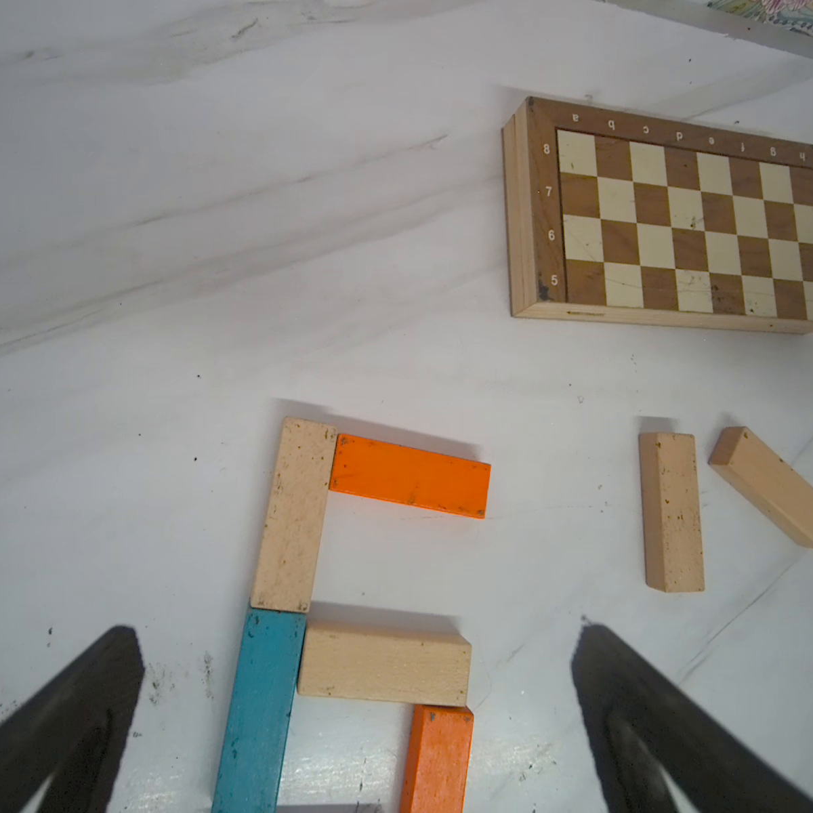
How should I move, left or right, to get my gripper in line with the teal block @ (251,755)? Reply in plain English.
With respect to the fingers, the teal block is located on the left.
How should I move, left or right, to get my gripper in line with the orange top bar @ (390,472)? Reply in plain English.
With respect to the fingers, the orange top bar @ (390,472) is located on the right.
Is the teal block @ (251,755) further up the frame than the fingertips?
No.
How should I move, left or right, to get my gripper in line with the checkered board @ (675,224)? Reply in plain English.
With respect to the fingers, the checkered board is located on the right.
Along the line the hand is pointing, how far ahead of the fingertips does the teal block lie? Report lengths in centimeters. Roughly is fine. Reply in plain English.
The forward offset of the teal block from the gripper's fingertips along the gripper's axis is 6 cm.
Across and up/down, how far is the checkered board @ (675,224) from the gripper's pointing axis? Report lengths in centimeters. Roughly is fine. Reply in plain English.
The alignment correction needed for the checkered board @ (675,224) in gripper coordinates is 20 cm right and 5 cm up.
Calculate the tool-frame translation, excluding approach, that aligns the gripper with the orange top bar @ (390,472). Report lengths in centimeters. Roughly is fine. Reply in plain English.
The in-plane displacement from the gripper axis to the orange top bar @ (390,472) amounts to 2 cm right and 6 cm down.
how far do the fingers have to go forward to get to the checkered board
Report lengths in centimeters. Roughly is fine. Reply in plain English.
Along the tool axis, the checkered board sits beyond the tool tip by 24 cm.
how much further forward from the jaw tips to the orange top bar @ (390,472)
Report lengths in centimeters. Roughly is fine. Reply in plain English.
For the fingertips to be even with the orange top bar @ (390,472), the arm must advance 14 cm.
